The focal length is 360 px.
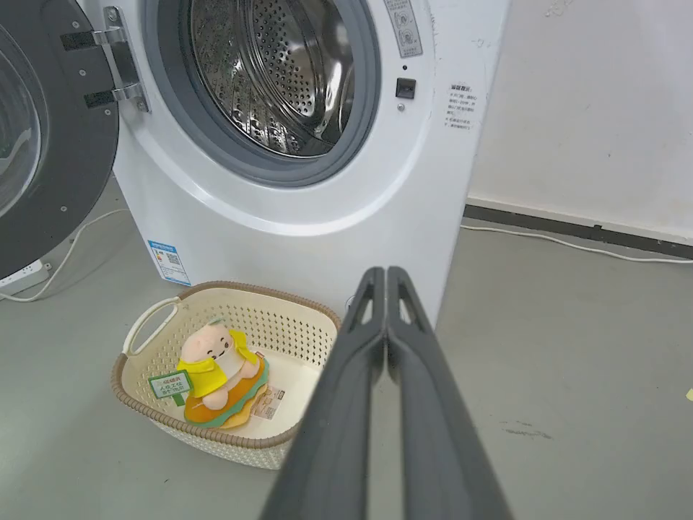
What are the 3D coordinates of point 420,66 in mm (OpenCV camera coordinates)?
(83, -218, 389)

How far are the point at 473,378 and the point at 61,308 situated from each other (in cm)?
88.4

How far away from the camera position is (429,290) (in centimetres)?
56.4

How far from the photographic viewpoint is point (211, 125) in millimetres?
578

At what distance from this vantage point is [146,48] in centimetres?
50.1

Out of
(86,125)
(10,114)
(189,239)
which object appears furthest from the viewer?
(189,239)

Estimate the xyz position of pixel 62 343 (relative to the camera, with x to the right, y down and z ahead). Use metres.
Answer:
(-0.561, 0.165, 0.734)

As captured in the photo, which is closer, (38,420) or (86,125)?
(86,125)

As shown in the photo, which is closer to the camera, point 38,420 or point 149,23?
point 149,23

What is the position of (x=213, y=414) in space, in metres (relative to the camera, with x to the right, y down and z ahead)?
(-0.198, 0.230, 0.547)

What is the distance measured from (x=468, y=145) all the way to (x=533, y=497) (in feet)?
1.678

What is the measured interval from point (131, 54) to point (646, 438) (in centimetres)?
100.3

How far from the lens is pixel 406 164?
46.0 centimetres

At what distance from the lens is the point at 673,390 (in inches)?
23.66

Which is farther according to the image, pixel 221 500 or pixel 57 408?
pixel 57 408

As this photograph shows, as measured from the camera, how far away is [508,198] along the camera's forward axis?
97.2 cm

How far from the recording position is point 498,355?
0.683 m

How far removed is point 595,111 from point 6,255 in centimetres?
113.2

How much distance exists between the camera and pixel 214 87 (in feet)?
1.979

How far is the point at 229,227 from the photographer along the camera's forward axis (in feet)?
2.082

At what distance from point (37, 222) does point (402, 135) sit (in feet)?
1.691

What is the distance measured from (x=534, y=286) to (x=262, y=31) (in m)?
0.821

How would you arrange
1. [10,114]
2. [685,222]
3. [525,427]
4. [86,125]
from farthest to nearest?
[685,222] > [525,427] > [86,125] > [10,114]
